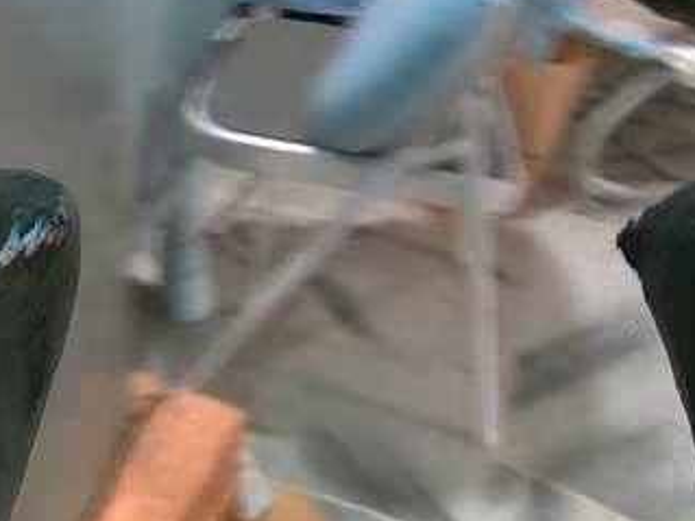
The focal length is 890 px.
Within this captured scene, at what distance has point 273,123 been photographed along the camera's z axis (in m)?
0.99

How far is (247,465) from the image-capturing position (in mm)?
1125

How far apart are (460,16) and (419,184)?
208 millimetres

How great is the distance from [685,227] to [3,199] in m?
0.07

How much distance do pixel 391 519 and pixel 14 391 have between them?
41.67 inches

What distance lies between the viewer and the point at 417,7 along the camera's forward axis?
2.837 feet

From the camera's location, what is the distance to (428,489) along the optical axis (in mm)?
1136

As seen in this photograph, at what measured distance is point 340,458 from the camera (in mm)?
1153

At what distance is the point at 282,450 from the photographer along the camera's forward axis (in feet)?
3.78

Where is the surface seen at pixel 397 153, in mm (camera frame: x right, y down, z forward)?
(52, -115, 940)

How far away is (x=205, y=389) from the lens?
47.64 inches

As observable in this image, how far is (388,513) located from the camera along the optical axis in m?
1.10

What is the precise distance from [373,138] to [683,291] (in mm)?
831

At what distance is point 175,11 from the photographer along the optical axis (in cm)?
90.4

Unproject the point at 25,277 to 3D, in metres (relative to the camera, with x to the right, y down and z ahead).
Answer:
(-0.030, 0.002, 0.081)

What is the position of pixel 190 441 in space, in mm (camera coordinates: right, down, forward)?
(-157, 177, 895)
